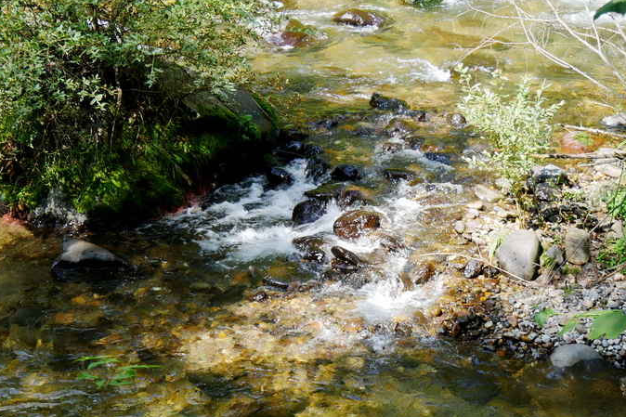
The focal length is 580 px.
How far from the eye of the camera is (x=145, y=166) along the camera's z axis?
7273 millimetres

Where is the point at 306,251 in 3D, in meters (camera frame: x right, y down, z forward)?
(-0.07, 0.50, 6.68)

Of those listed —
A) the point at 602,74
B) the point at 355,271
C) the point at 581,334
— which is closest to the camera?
the point at 581,334

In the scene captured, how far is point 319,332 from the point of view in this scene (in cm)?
546

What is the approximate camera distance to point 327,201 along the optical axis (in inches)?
299

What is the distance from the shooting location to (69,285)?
5.95m

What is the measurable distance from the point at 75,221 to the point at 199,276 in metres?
1.87

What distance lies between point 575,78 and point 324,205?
235 inches

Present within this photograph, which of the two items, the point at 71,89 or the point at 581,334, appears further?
the point at 71,89

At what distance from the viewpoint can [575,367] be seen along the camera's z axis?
4.99 metres

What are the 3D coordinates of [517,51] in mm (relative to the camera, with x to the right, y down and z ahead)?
(4097, -3148, 11749)

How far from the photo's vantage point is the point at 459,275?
20.4 feet

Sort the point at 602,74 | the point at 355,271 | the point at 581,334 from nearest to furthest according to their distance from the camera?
the point at 581,334, the point at 355,271, the point at 602,74

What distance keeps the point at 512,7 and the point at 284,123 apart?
6.97 m

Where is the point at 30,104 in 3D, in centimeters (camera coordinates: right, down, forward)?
(-311, -115, 621)

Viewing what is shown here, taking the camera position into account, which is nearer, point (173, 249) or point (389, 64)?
point (173, 249)

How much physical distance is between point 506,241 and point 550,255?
0.45 metres

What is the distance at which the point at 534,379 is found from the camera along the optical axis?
16.2 feet

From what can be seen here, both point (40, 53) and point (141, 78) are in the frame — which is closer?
point (40, 53)

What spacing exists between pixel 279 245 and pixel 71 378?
2909 millimetres

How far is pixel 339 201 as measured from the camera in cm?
760

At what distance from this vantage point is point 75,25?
5.95 m

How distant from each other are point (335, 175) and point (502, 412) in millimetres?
4219
